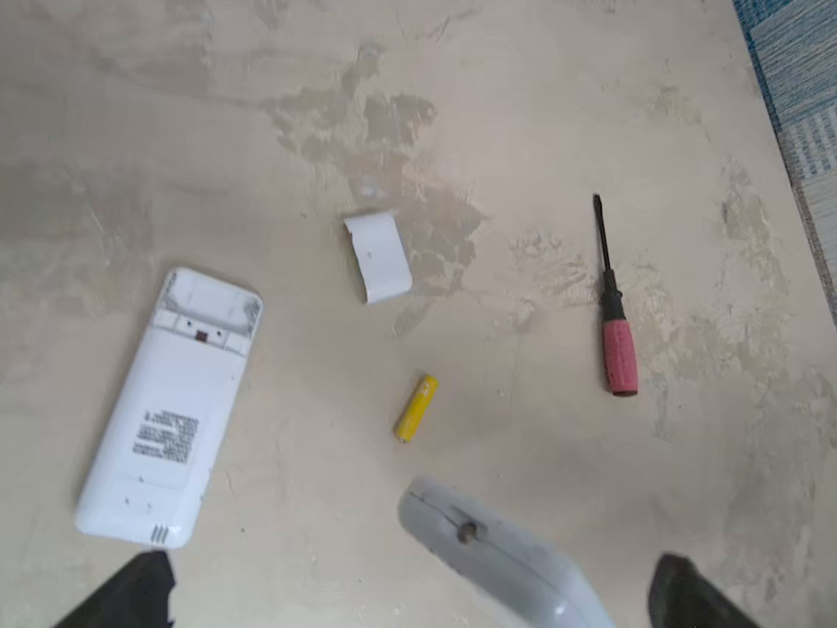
Where's the screwdriver at (621, 360) relative to the claw, left or right?
Options: left | right
Answer: right
How far forward must the end effector still travel before its fingertips draw even with the screwdriver at (621, 360)?
Options: 0.371 m | 0.262 m
Answer: 0.262 m
Looking down the gripper's axis, how far ahead of the tips is the yellow battery at (409, 422)?
Options: 0.098 m | 0.052 m | 0.185 m
Answer: 0.185 m
